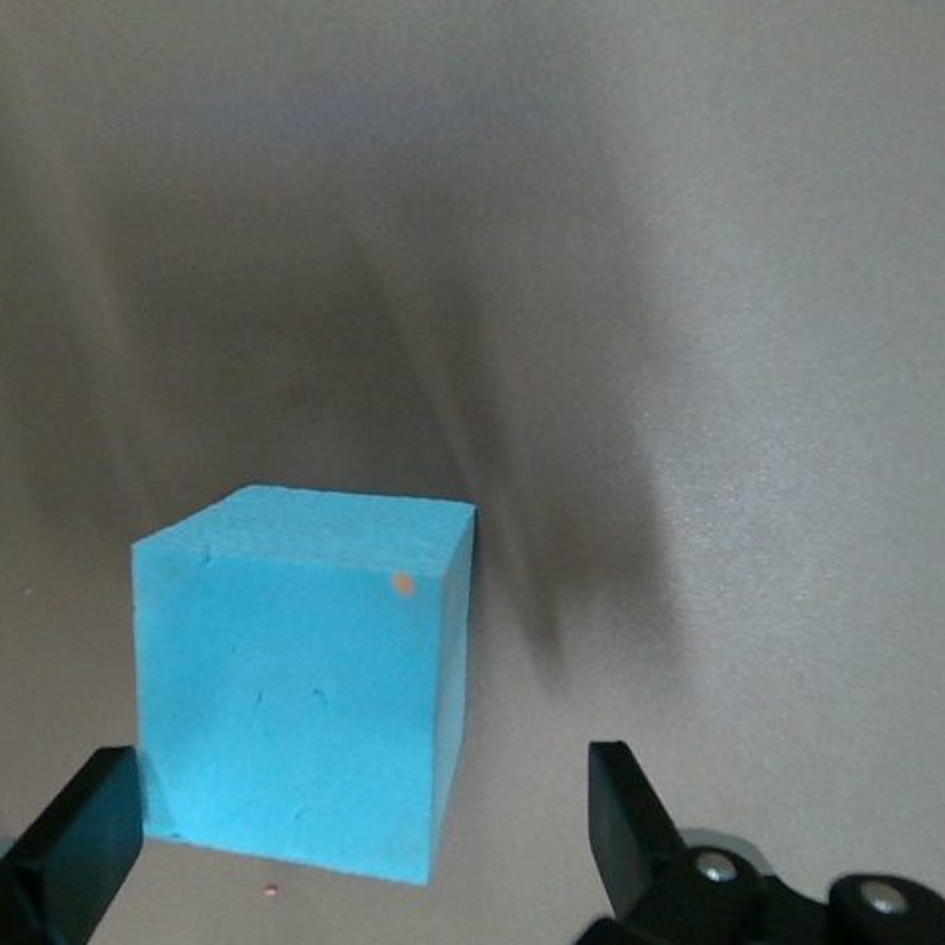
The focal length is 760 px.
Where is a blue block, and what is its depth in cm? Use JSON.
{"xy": [304, 615], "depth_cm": 13.1}
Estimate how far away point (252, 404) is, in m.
0.19
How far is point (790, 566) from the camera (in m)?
0.17
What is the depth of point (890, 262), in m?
0.16
